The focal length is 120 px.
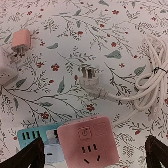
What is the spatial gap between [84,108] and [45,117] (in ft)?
0.25

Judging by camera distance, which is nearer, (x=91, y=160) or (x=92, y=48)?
(x=91, y=160)

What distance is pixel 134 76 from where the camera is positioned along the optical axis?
220mm

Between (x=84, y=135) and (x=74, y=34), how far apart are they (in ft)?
0.69

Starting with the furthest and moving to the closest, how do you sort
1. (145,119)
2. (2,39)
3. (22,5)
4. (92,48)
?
(22,5), (2,39), (92,48), (145,119)

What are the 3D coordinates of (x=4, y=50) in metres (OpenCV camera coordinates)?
(-0.164, -0.067, 0.202)

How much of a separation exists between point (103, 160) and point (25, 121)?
0.17m

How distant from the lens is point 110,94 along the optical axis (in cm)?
20.7

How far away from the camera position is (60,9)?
267 millimetres

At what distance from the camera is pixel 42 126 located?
0.18m

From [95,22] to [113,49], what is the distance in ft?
0.27

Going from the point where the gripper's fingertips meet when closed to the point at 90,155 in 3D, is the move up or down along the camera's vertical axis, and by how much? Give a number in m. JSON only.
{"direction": "down", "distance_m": 0.026}

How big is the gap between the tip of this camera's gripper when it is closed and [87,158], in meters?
0.04

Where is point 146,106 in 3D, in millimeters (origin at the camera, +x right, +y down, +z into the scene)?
(106, 38, 181)

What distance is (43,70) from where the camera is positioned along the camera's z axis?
9.22 inches

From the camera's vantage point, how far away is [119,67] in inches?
8.87

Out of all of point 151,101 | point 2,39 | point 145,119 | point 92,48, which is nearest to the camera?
point 151,101

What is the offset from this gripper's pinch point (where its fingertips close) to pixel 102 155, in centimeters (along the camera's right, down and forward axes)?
(1.0, 2.5, 2.0)

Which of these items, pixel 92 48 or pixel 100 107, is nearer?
pixel 100 107

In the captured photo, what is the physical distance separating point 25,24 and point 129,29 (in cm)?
26.3

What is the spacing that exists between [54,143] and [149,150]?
0.11 m

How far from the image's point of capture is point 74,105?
21.6 centimetres

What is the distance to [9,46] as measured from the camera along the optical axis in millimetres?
255

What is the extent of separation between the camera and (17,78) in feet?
0.77

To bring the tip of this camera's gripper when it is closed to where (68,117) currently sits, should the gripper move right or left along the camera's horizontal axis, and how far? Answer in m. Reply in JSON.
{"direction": "left", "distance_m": 0.037}

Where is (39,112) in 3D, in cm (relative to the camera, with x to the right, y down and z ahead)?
(-8.8, 5.6, 21.7)

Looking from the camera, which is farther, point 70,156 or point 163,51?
point 163,51
